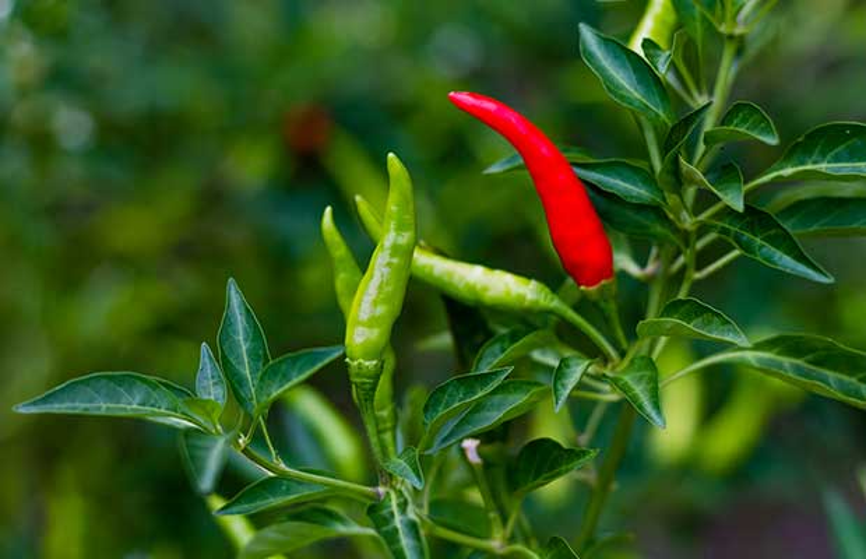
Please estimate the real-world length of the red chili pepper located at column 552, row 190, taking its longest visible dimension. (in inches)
About 2.1 inches.
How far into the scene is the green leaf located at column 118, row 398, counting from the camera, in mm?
Looks like 370 millimetres.
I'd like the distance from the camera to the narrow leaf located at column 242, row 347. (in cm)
Depth: 39.3 centimetres.
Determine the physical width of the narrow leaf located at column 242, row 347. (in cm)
I'd estimate 1.1 centimetres.
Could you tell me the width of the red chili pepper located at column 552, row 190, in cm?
I'd estimate 1.0 centimetres.
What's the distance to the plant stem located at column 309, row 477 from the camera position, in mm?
Roughly 385 millimetres.
